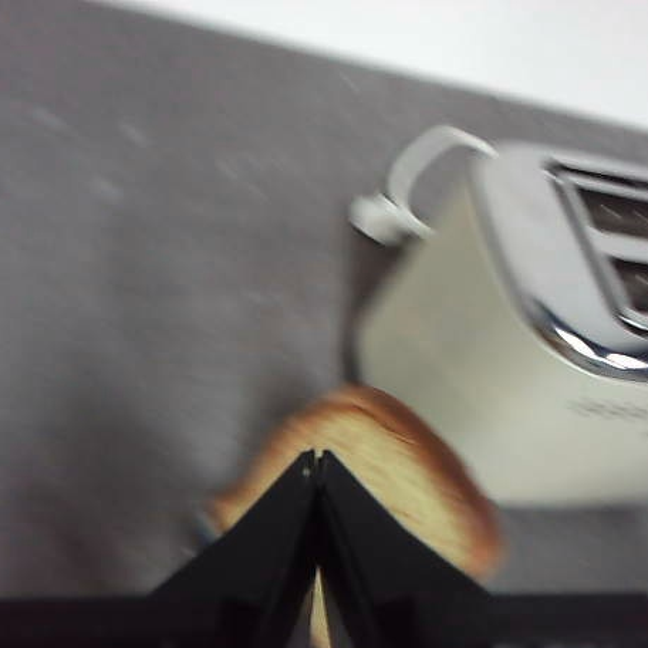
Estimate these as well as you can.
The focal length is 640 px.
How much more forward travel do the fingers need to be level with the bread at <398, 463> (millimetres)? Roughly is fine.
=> 116 mm.
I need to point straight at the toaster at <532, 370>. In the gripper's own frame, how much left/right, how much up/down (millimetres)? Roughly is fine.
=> Right: 97 mm / down: 41 mm.
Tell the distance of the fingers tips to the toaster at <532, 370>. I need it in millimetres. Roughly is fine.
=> 184 mm.
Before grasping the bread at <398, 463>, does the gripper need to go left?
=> No.
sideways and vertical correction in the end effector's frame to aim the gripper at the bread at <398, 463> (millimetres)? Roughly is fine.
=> Right: 34 mm / down: 69 mm.
